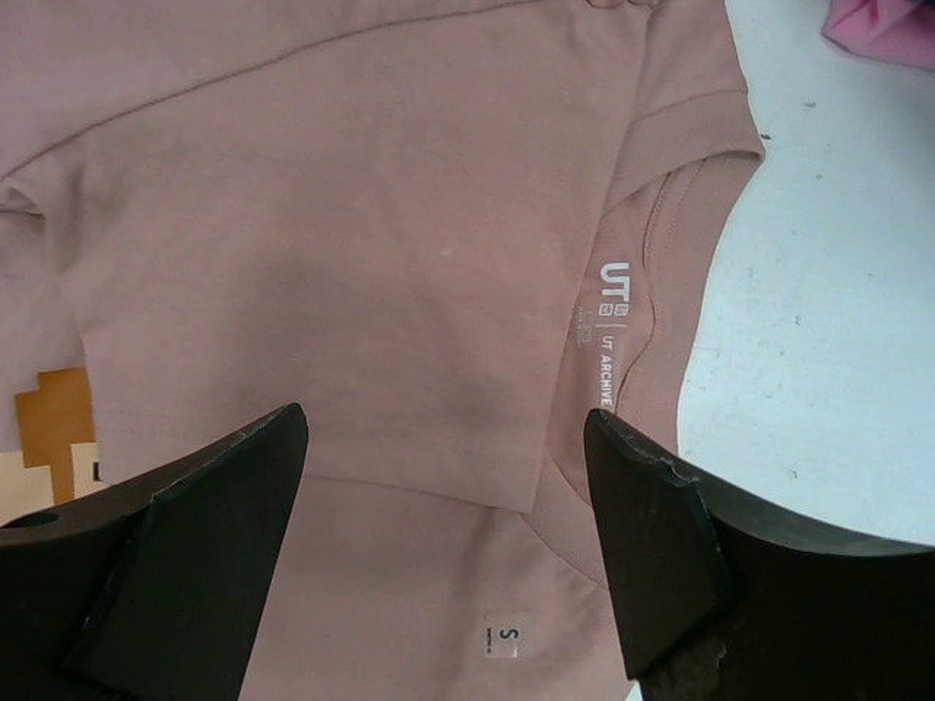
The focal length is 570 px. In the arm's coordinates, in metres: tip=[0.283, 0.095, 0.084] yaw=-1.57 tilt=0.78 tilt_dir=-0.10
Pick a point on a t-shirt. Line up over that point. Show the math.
T-shirt: pixel (427, 222)
Spot straight below the gripper: (432, 383)
Gap right in the picture ≈ -0.002 m
Gap up in the picture ≈ 0.059 m
Picture right, in the arm's axes = (cos(yaw), sin(yaw)) = (cos(-1.57), sin(-1.57)) = (0.001, -1.000)
Picture up, in the arm's axes = (-sin(yaw), cos(yaw)) = (1.000, 0.001)
Move = gap right × picture right + gap up × picture up = -0.002 × (0.001, -1.000) + 0.059 × (1.000, 0.001) = (0.059, 0.002) m
Target = tip + move = (0.283, 0.095) + (0.059, 0.002) = (0.342, 0.097) m
Distance to move = √(0.059² + 0.002²) = 0.059 m
Lined up before moving (within 0.02 m)? 0.059 ≥ 0.02, so no
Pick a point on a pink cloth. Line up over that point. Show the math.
Pink cloth: pixel (884, 29)
Spot straight below the gripper: (432, 383)
Gap right in the picture ≈ 0.164 m
Gap up in the picture ≈ 0.132 m
Picture right, in the arm's axes = (cos(yaw), sin(yaw)) = (cos(-1.57), sin(-1.57)) = (0.001, -1.000)
Picture up, in the arm's axes = (-sin(yaw), cos(yaw)) = (1.000, 0.001)
Move = gap right × picture right + gap up × picture up = 0.164 × (0.001, -1.000) + 0.132 × (1.000, 0.001) = (0.132, -0.164) m
Target = tip + move = (0.283, 0.095) + (0.132, -0.164) = (0.415, -0.069) m
Distance to move = √(0.132² + (-0.164)²) = 0.211 m
Lined up before moving (within 0.02 m)? 0.211 ≥ 0.02, so no
